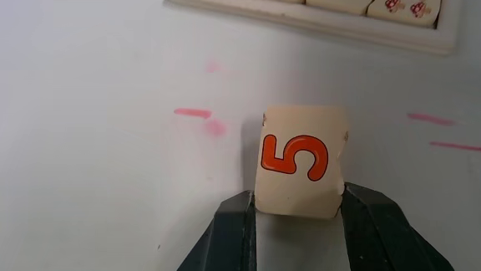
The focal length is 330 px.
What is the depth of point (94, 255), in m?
0.102
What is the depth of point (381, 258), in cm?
6.7
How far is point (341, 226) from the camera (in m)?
0.103
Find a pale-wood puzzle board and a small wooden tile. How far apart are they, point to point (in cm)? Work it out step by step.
Pale-wood puzzle board: at (275, 8), depth ≈ 14.1 cm
Small wooden tile: at (299, 180), depth ≈ 9.8 cm
Gap in the image plane ≈ 7.2 cm
Depth gap = 14.1 - 9.8 = 4.3 cm
Straight-line distance = sqrt(gap in the image plane^2 + depth gap^2) = sqrt(7.2^2 + 4.3^2) = 8.4 cm
